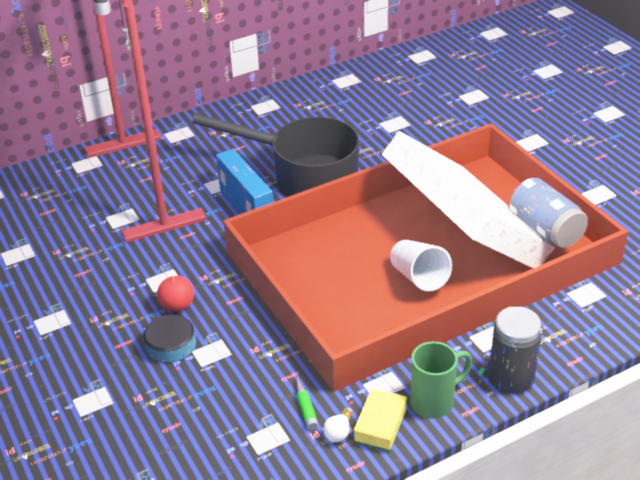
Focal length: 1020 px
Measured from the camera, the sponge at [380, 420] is 1.5 meters away.
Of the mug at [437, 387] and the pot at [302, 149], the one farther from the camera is the pot.
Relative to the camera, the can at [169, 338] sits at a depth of 1.7 meters.
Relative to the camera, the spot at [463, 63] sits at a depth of 2.4 meters.
